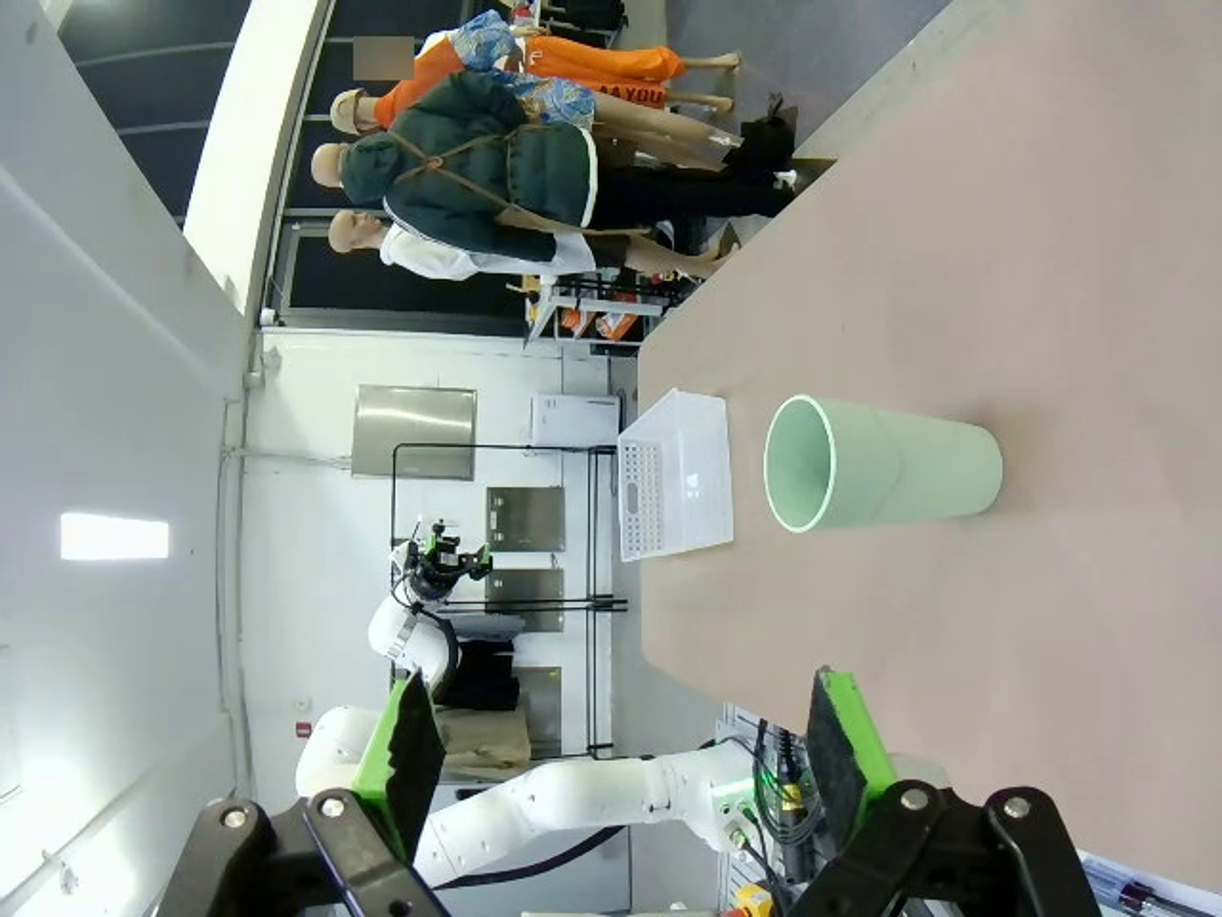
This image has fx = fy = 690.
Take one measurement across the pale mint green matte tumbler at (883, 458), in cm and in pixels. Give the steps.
Actual size ≈ 7.1 cm
Edge pixels: (883, 411), (883, 522)
Size in pixels = 522 - 411 = 111 px
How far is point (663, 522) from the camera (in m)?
1.08
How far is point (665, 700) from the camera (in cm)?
333.8
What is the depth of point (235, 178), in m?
3.52
